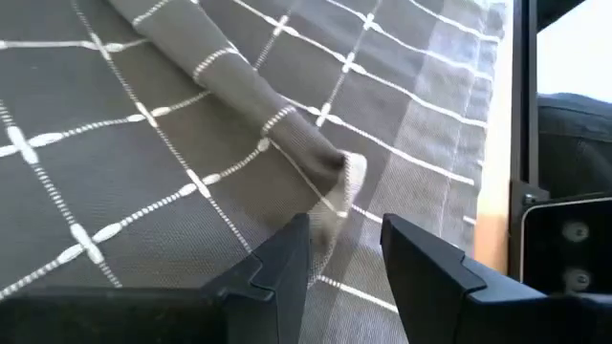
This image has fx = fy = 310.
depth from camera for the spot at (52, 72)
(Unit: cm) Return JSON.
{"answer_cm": 10.6}

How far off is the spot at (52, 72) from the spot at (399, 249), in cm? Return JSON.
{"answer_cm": 12.9}

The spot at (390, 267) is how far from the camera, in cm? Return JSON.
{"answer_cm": 9.3}

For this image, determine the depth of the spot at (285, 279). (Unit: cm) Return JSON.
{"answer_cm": 6.6}

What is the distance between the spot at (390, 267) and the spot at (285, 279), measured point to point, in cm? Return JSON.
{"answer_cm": 4.0}

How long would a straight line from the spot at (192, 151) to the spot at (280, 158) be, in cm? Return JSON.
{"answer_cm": 3.4}

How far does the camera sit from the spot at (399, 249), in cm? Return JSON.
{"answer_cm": 8.5}

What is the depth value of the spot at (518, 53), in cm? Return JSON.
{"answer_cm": 18.7}

